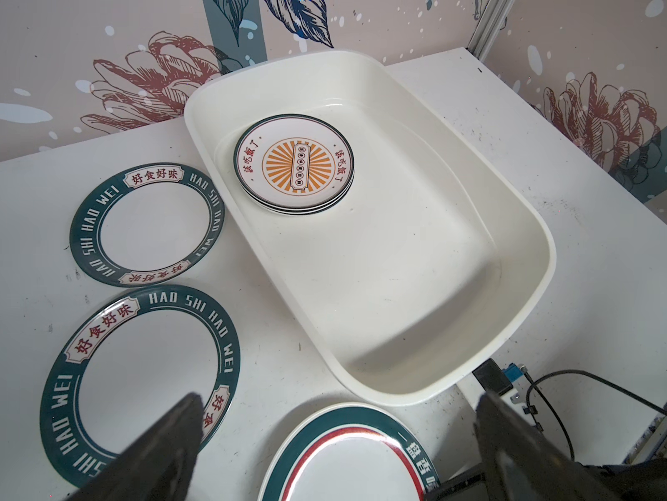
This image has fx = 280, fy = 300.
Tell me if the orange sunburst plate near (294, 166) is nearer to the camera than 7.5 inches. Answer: no
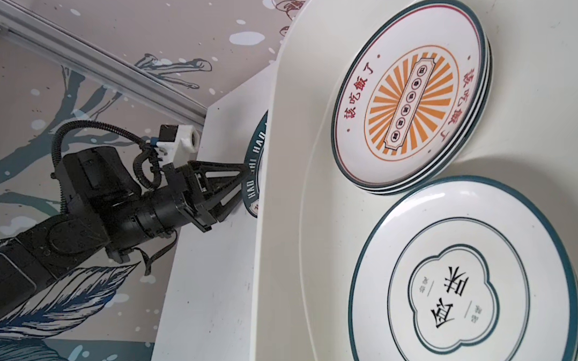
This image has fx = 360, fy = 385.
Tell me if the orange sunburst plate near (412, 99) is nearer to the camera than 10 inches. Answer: no
